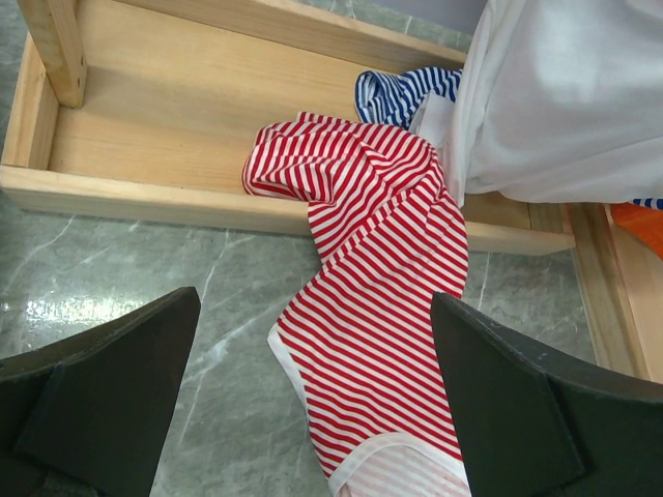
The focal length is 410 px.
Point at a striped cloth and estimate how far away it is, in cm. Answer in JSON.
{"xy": [387, 227], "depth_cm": 35.3}
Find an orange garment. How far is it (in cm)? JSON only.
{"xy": [643, 222], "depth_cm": 37.4}
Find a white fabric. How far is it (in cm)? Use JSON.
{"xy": [557, 123], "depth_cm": 28.8}
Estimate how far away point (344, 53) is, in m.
0.468
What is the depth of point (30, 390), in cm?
6.6
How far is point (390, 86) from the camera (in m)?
0.470
